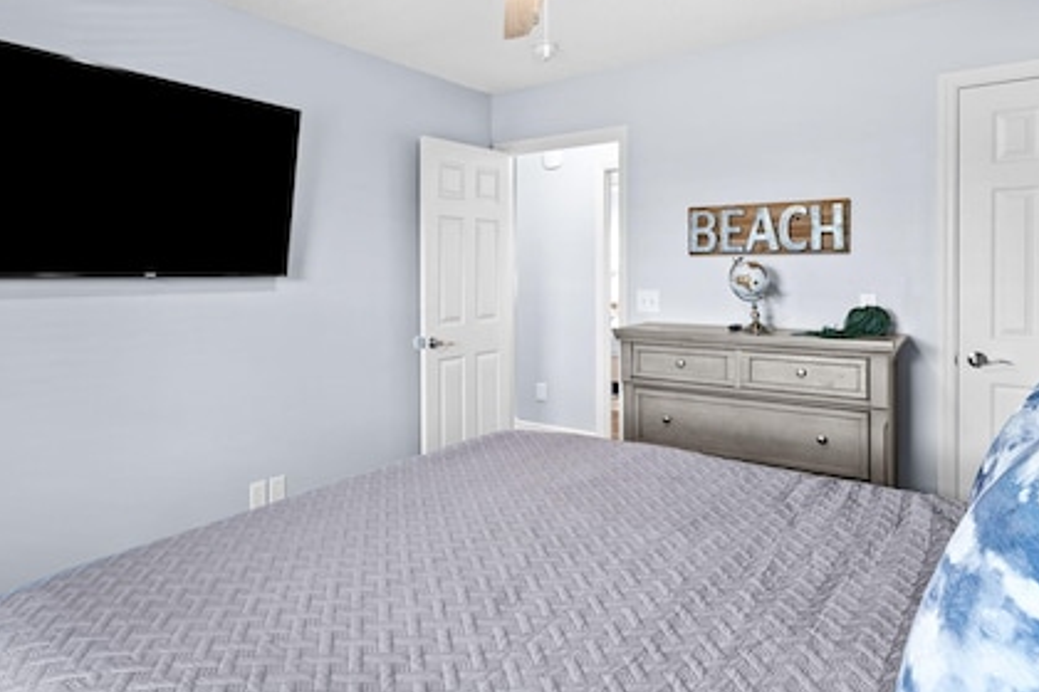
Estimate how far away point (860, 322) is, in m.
3.146
